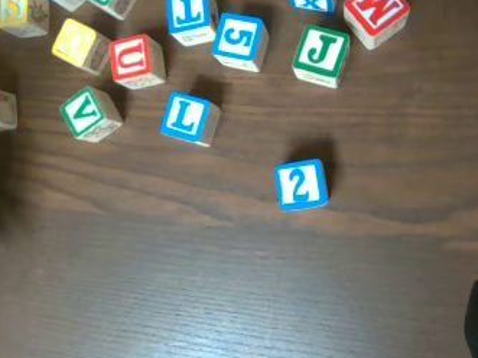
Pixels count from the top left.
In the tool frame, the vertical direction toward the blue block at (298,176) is down.
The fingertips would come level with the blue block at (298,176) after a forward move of 19.8 cm.
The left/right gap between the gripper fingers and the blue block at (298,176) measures 5.4 cm to the right.
